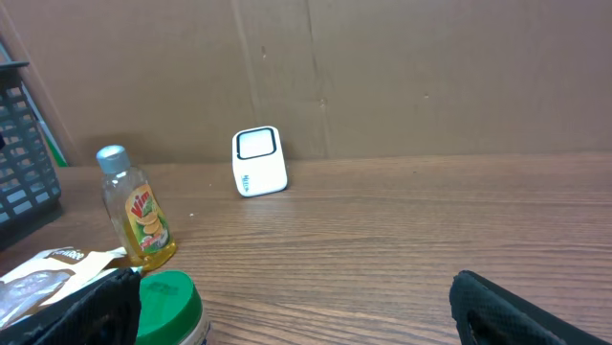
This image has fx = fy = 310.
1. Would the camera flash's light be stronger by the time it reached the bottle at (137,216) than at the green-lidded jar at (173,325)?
no
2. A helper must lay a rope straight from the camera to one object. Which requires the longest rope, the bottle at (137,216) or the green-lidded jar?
the bottle
